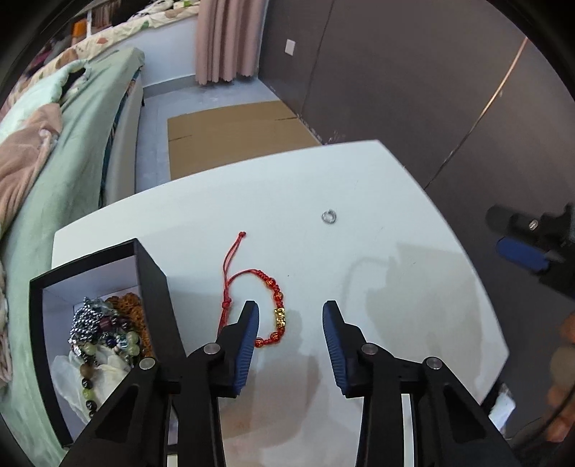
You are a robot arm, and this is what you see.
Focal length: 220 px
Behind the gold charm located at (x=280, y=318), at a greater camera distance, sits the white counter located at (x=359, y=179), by 8.3 cm.
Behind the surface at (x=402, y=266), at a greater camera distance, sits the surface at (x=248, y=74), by 96.6 cm.
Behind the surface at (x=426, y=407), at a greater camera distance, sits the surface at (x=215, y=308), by 10.3 cm.
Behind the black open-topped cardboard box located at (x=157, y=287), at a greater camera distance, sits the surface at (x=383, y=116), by 47.8 cm.
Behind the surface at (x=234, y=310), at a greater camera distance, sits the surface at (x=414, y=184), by 9.8 cm.
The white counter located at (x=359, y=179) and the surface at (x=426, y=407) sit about 23.3 cm from each other.
